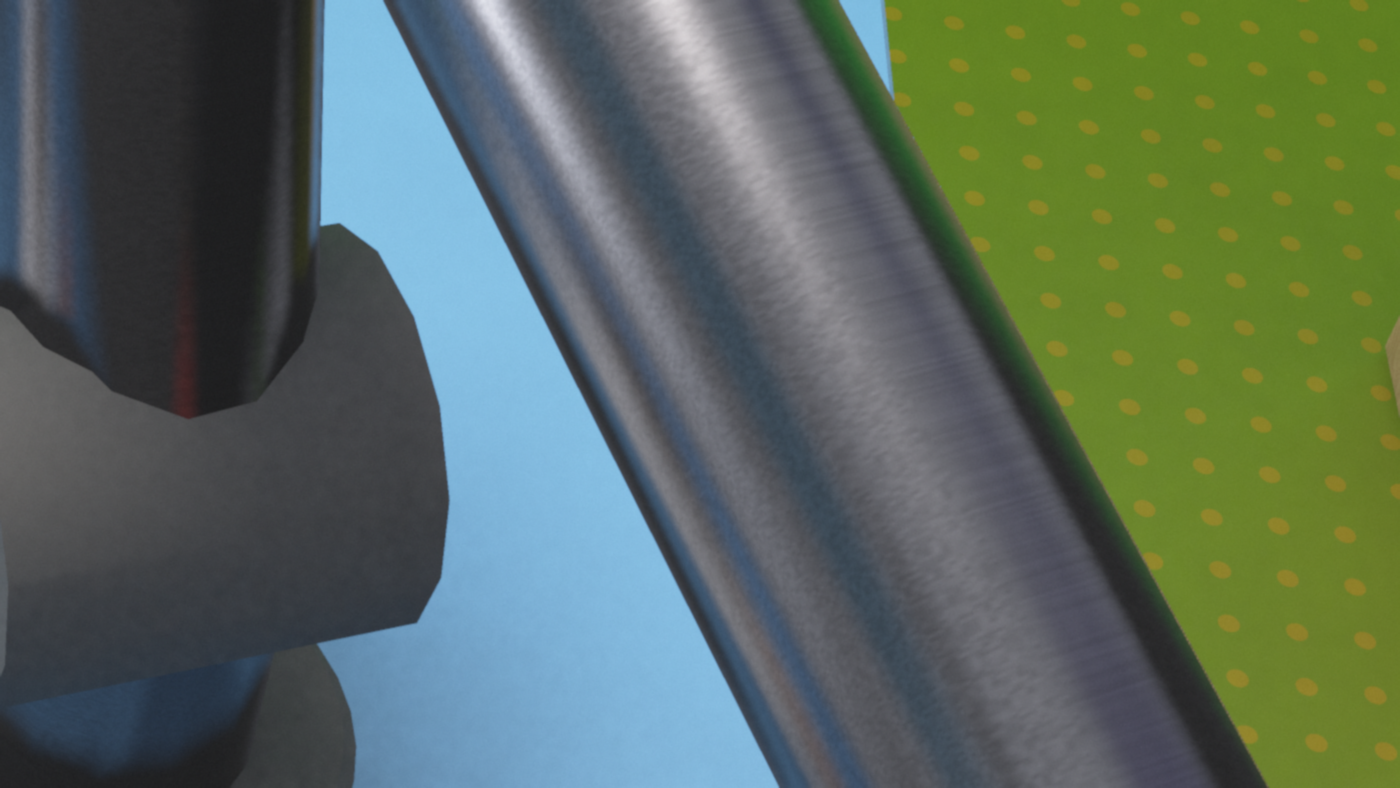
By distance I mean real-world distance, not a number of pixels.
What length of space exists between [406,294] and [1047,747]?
59.2 cm

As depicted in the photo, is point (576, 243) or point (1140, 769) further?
point (576, 243)

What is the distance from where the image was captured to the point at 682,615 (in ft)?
4.129

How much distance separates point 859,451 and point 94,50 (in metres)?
0.276

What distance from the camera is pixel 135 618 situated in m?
1.029

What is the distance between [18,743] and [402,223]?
29.6 cm

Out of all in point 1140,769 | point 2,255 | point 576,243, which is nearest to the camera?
point 1140,769

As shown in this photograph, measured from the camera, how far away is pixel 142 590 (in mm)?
1025

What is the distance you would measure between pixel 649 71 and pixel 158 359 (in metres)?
0.245

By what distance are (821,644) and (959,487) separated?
37 millimetres

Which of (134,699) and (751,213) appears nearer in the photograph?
(751,213)

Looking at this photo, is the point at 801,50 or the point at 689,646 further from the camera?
the point at 689,646

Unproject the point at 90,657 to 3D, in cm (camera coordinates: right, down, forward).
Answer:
(-14.3, 6.2, 103.2)

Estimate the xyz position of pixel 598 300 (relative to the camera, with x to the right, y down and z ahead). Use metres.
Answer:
(-0.019, -0.017, 0.809)

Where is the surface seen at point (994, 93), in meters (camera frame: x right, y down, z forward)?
(0.181, -0.185, 2.700)

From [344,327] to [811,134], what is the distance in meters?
0.266

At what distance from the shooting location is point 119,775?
1.096 metres

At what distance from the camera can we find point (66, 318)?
1016 mm

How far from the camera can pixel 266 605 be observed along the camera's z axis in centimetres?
104.6

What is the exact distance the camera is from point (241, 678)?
1.090m

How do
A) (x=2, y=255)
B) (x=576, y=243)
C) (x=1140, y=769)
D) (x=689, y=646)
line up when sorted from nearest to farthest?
1. (x=1140, y=769)
2. (x=576, y=243)
3. (x=2, y=255)
4. (x=689, y=646)

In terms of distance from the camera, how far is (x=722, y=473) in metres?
0.789

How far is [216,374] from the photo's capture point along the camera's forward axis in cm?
102.4
